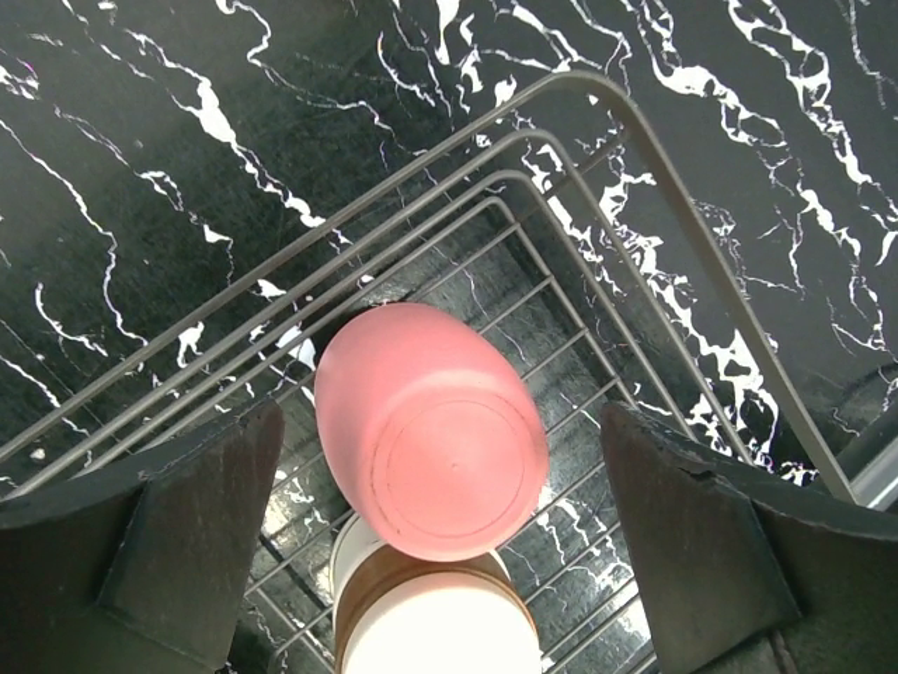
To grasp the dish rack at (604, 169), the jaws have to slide right.
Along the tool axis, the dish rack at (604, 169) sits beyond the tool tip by 17cm.
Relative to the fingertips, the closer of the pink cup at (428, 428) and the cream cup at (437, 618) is the pink cup.
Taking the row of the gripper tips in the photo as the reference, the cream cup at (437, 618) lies below it.
